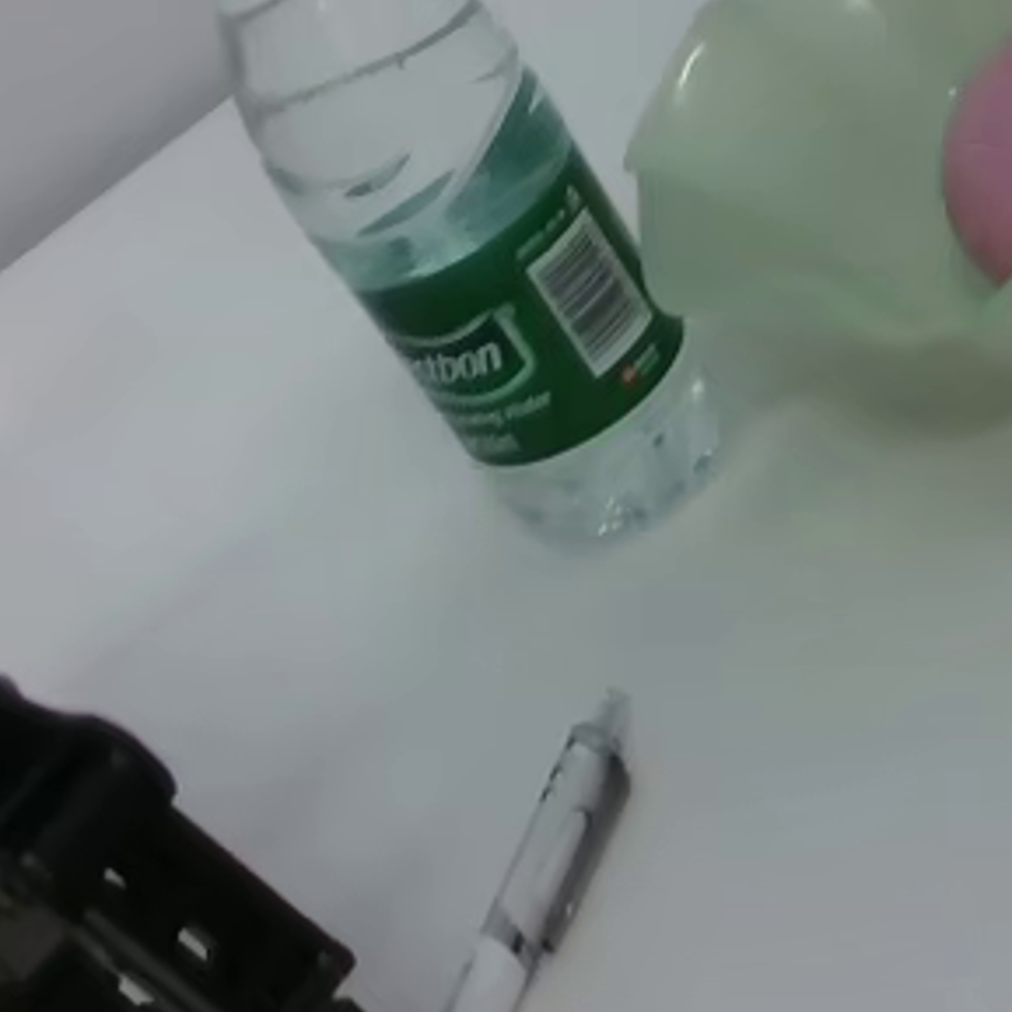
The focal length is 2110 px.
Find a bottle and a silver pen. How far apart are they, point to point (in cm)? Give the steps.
Bottle: pixel (460, 239), depth ≈ 43.7 cm
Silver pen: pixel (520, 887), depth ≈ 39.6 cm
Difference across the image ≈ 12.6 cm
Depth difference = 43.7 - 39.6 = 4.1 cm
Straight-line distance = √(difference across the image² + depth difference²) = √(12.6² + 4.1²) = 13.3 cm
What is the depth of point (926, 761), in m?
0.383
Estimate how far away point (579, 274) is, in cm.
45.1
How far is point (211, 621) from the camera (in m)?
0.543
